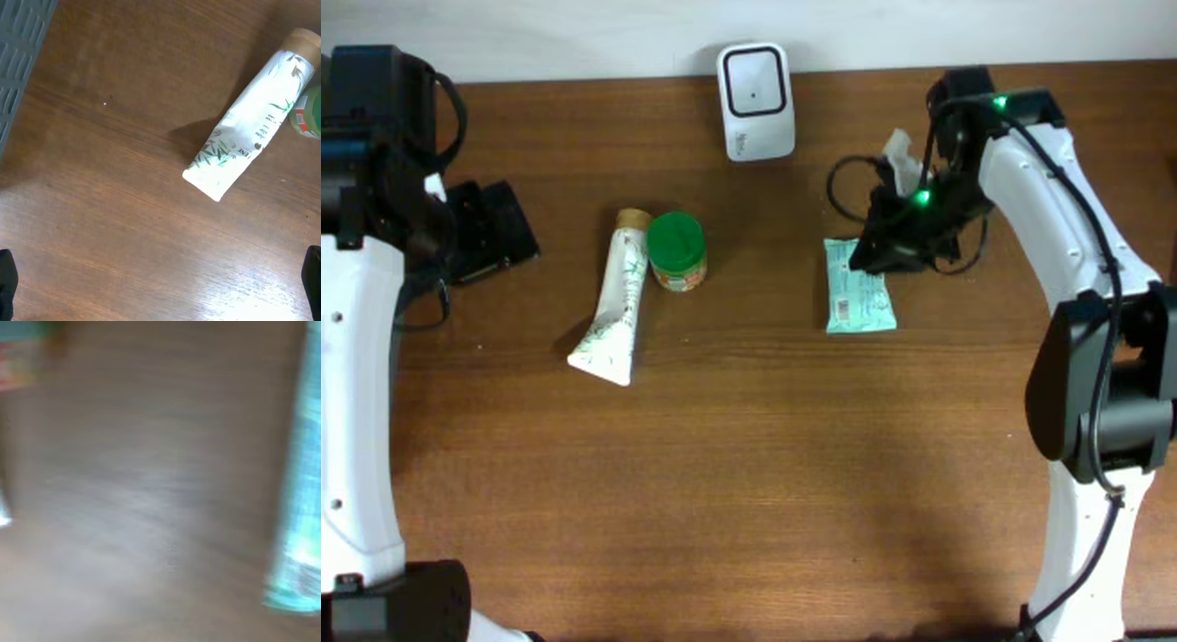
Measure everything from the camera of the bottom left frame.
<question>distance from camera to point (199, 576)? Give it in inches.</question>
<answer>approximately 9.3 in</answer>
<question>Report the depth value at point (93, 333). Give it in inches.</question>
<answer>approximately 8.8 in</answer>
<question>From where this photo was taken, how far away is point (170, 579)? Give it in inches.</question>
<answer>approximately 10.0 in</answer>
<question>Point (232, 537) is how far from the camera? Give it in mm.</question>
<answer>approximately 211 mm</answer>
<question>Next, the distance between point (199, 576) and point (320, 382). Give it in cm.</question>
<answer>approximately 13.2 cm</answer>
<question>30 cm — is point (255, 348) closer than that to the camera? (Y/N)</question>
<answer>Y</answer>
